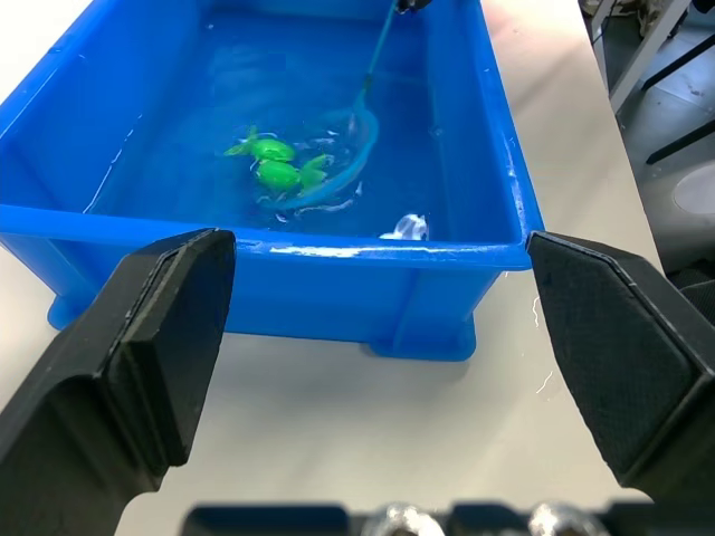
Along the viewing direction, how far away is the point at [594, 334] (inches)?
Estimated at 2.9 in.
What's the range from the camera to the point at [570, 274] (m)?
Estimated at 0.082 m.
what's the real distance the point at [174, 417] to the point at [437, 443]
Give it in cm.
Roughly 14.3 cm.
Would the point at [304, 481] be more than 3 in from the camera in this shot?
yes
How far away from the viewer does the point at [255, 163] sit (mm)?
240 mm.
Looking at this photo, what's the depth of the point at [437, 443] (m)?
Approximately 0.183 m.
